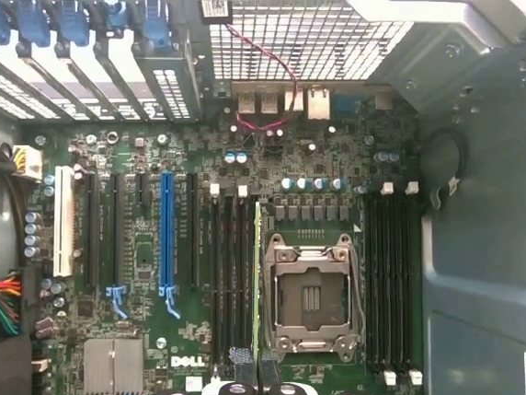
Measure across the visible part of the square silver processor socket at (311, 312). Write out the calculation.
Actual size ≈ 8.3 cm
Opposite edges: (311, 246), (311, 352)
Size in pixels = 352 − 246 = 106 px
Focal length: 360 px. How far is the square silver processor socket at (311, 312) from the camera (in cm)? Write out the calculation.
Distance from the camera = focal length × actual size ÷ size in pixels = 360 × 8.3 ÷ 106 = 28.2 cm
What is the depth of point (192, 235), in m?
0.286
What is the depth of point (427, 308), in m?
0.286
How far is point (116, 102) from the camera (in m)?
0.255
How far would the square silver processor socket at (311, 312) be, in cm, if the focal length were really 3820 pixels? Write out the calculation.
Distance from the camera = focal length × actual size ÷ size in pixels = 3820 × 8.3 ÷ 106 = 299.1 cm
